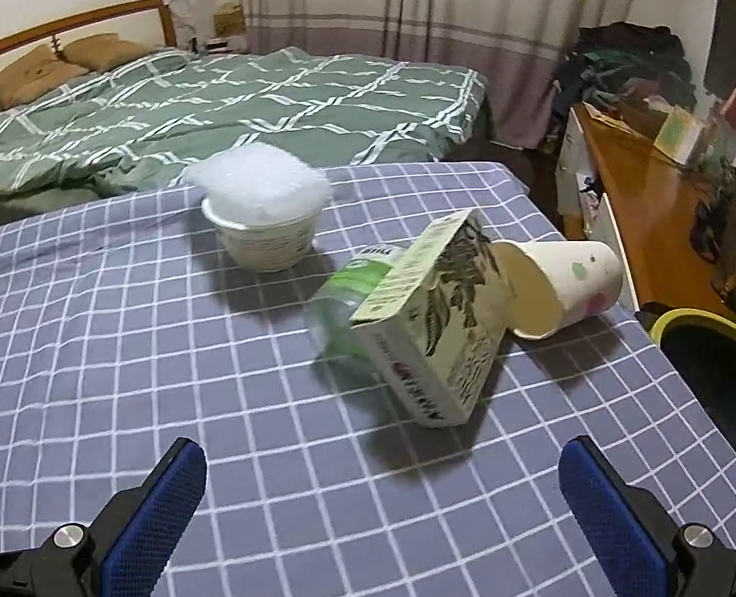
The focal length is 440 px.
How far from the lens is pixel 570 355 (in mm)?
278

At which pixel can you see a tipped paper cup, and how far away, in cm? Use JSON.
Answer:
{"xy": [559, 287], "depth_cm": 24.8}

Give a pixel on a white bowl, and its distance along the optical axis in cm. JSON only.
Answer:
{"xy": [268, 234], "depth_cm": 29.0}

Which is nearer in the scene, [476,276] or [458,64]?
[476,276]

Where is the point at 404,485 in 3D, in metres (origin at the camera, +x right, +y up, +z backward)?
(0.018, -0.093, -0.204)

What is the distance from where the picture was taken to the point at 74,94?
4.862 feet

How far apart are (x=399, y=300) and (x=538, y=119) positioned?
2.935 metres

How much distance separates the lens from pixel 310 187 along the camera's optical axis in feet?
0.969

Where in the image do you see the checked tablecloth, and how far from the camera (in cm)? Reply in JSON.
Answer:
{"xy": [98, 354], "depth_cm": 25.3}

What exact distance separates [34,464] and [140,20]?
3.000 m

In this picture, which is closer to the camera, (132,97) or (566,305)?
(566,305)

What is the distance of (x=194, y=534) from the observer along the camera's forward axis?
17.4 cm

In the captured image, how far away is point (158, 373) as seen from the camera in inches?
9.78

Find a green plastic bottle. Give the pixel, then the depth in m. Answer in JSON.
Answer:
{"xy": [353, 298], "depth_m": 0.239}

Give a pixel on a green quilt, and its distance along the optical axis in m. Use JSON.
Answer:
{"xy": [240, 106], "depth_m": 1.273}

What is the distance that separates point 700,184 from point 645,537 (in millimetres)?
1643

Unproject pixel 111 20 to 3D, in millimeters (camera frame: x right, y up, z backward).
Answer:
(-1551, 1717, -1909)

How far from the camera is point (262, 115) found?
46.60 inches

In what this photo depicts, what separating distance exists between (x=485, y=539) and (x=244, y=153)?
0.337m

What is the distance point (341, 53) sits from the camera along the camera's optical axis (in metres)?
2.793

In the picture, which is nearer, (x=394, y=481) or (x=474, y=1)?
(x=394, y=481)

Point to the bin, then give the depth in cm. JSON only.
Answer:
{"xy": [729, 397], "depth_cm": 40.2}

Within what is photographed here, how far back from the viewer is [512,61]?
8.076 ft
